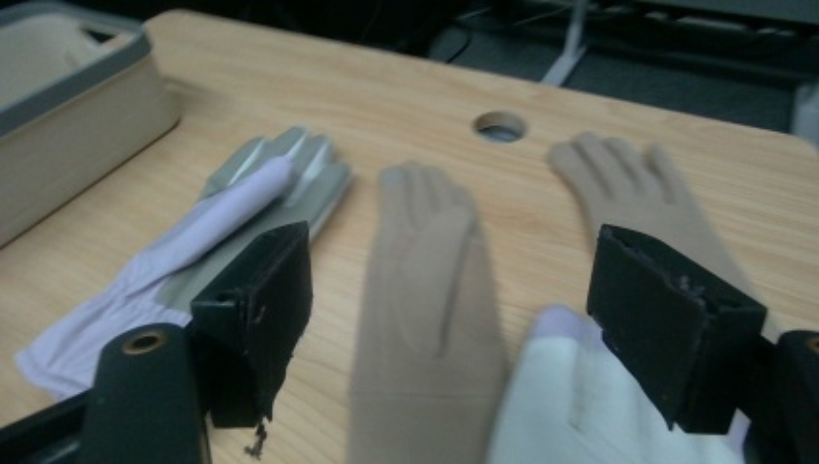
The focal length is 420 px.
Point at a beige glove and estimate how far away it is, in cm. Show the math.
Location: (431, 372)
Edge pixels: (361, 312), (496, 319)
Span in pixels = sqrt((496 - 361)^2 + (319 - 312)^2) = 135 px
True span: about 8.5 cm
Depth = focal length * true span / span in pixels = 420 * 8.5 / 135 = 26.4 cm
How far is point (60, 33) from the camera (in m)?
0.420
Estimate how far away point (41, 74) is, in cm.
43.0
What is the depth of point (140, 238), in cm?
32.5
